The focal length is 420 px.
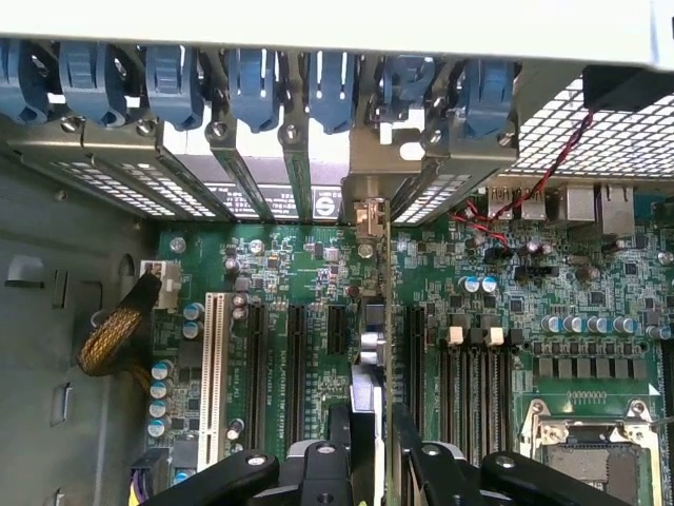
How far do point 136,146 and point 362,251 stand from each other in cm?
13.5

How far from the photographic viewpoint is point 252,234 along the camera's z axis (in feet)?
0.738

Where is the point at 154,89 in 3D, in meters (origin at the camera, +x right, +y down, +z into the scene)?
(-0.045, -0.042, 0.102)

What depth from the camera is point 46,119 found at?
0.362 feet

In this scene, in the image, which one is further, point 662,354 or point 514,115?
point 662,354

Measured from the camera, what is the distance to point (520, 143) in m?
0.158

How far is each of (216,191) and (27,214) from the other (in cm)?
6.2

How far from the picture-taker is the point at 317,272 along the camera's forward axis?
22.4 centimetres

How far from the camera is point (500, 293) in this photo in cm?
22.6

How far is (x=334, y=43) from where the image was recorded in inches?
2.98

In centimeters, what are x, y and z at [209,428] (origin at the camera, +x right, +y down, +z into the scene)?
(-6.3, 8.4, 20.3)

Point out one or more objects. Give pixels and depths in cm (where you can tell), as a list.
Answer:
- CPU socket (583, 447): 21.6 cm
- gpu (376, 316)
- green motherboard (285, 274): 22.3 cm

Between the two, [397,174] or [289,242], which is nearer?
[397,174]

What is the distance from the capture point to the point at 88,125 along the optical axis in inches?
4.42

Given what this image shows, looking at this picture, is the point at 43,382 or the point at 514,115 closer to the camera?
the point at 514,115

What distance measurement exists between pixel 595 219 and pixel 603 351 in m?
0.075

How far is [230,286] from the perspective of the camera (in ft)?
0.726

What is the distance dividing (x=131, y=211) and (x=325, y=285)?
0.103 m
